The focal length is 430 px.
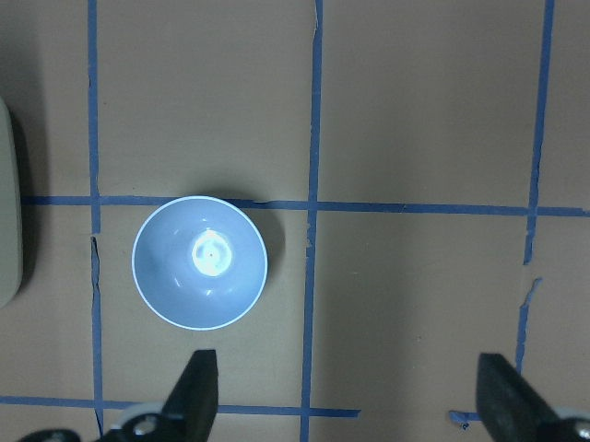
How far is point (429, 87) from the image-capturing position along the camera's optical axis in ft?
1.50

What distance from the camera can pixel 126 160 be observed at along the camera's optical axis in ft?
1.55

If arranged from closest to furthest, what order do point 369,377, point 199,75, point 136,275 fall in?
1. point 136,275
2. point 199,75
3. point 369,377

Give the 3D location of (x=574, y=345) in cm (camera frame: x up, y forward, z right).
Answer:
(-13.9, 48.2, 31.4)

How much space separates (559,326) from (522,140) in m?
0.21

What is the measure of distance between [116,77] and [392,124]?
0.993 ft

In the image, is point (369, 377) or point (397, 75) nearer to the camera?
point (397, 75)

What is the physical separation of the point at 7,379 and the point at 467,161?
0.59 m

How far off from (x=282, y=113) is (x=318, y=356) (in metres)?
0.28

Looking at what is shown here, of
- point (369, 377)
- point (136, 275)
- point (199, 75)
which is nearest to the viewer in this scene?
point (136, 275)

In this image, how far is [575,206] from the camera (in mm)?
464

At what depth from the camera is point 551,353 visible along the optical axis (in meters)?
0.48

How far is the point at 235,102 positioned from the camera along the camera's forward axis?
1.520ft

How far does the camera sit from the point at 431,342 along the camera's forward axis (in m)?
0.48

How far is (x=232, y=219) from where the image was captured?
0.45m

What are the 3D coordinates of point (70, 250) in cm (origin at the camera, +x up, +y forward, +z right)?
(-3.2, 48.6, -25.8)

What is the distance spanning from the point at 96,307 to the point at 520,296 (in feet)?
1.58

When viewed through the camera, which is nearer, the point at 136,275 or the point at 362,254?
the point at 136,275

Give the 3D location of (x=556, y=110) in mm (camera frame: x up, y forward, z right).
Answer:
(119, 454, 276)

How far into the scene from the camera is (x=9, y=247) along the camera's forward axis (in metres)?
0.46

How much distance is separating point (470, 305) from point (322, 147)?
0.794 ft

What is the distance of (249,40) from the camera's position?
45.6 centimetres
